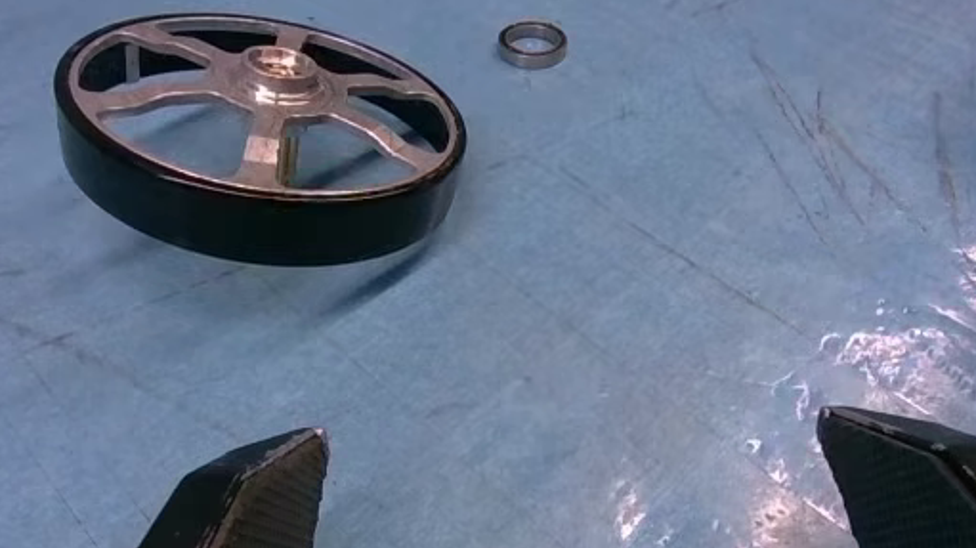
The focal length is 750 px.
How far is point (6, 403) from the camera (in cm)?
13.5
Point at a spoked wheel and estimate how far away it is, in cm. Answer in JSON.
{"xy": [295, 77], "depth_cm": 15.2}
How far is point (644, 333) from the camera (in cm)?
15.4
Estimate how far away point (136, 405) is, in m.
0.14
